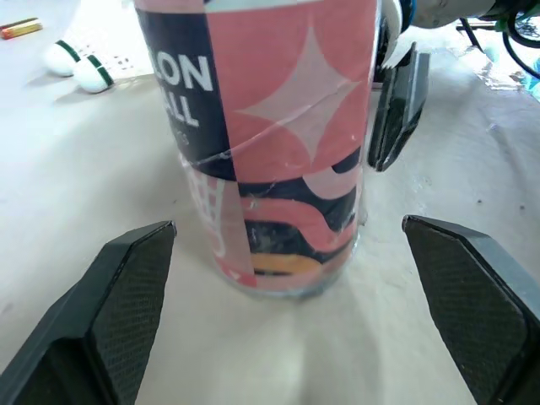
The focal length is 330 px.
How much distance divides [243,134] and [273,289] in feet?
0.210

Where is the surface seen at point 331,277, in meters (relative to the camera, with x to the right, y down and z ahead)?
(0.023, 0.029, 0.127)

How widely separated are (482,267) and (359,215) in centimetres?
8.3

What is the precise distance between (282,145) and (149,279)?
4.7 cm

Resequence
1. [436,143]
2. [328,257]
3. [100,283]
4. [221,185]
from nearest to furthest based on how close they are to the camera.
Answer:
1. [100,283]
2. [221,185]
3. [328,257]
4. [436,143]

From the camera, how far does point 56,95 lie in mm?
265

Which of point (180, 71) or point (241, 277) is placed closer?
point (180, 71)

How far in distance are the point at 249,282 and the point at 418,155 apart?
0.394ft

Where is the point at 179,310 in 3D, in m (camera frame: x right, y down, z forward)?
(-0.033, 0.039, 0.119)

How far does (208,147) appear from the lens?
0.279ft

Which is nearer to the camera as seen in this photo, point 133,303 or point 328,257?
point 133,303

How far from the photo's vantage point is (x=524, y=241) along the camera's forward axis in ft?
0.445

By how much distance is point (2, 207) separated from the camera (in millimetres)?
167

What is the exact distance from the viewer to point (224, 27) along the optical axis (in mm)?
66

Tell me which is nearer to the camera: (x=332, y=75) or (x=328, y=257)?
(x=332, y=75)

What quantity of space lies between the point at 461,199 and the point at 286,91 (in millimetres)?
121

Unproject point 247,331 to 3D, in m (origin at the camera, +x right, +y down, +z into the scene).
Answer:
(-0.008, 0.044, 0.113)

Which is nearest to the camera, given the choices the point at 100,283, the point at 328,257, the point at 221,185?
the point at 100,283

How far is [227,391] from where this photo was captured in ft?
0.324

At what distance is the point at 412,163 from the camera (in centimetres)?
17.7

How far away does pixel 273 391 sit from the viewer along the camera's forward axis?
3.89 inches

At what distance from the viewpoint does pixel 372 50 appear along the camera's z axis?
8.1cm

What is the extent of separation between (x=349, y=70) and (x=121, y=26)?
0.265m
